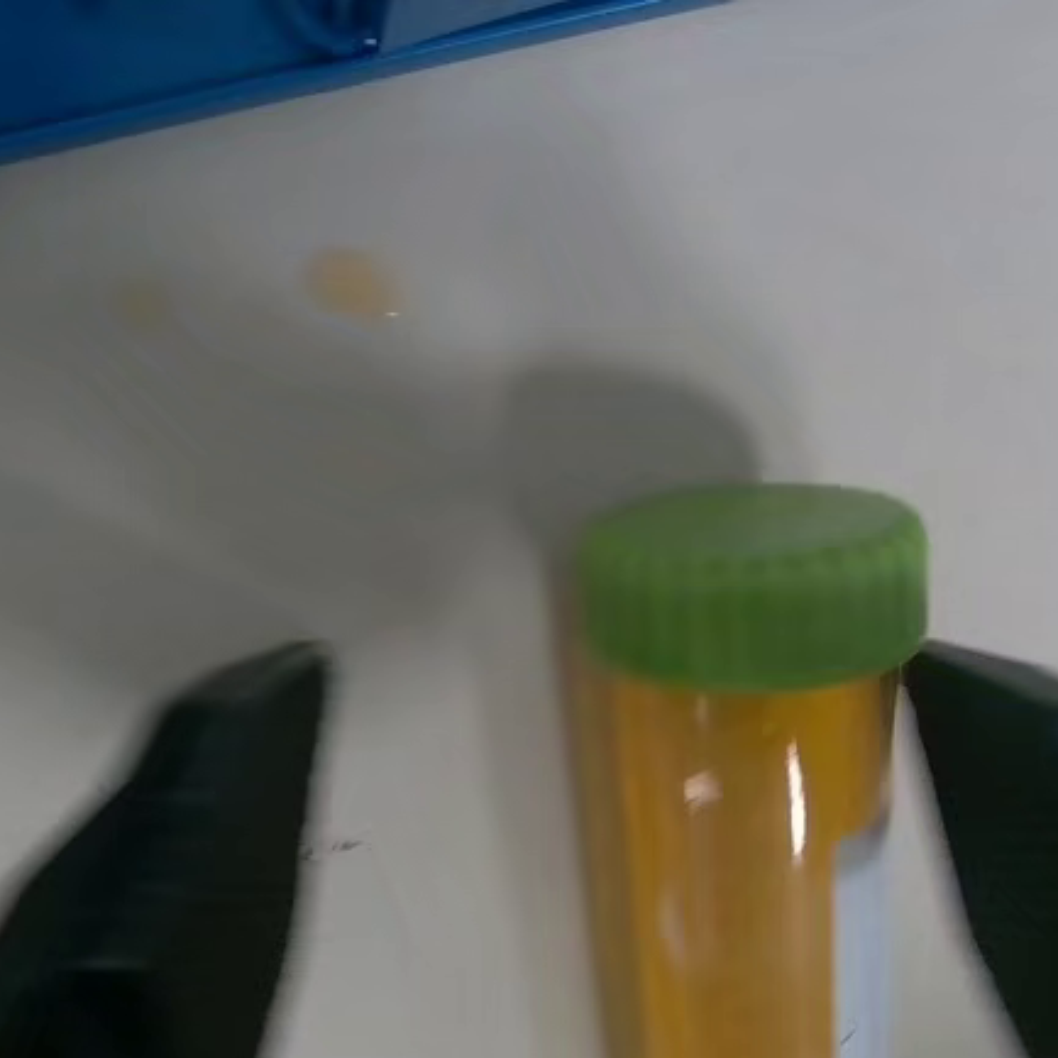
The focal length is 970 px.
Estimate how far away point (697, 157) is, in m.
0.100
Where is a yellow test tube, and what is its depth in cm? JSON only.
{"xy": [748, 612], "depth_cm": 8.4}
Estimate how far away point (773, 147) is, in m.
0.101
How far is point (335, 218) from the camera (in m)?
0.093
